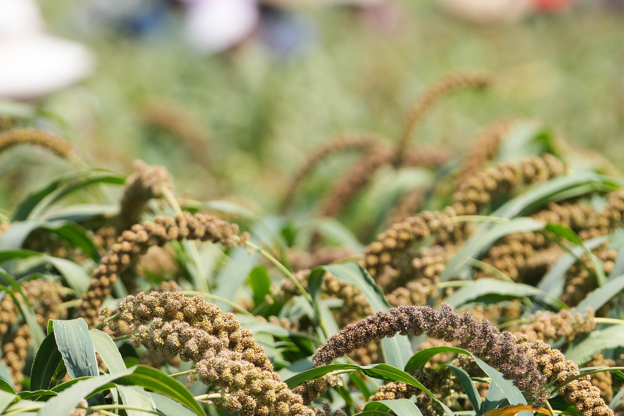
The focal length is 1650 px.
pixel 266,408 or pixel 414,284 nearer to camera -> Pixel 266,408.
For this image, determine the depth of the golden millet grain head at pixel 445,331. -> Approximately 1.21 metres.
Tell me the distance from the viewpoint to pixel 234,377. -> Approximately 1.16 metres.
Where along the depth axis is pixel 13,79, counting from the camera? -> Approximately 3.58 metres.
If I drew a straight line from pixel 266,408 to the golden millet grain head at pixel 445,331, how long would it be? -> Approximately 0.15 metres.
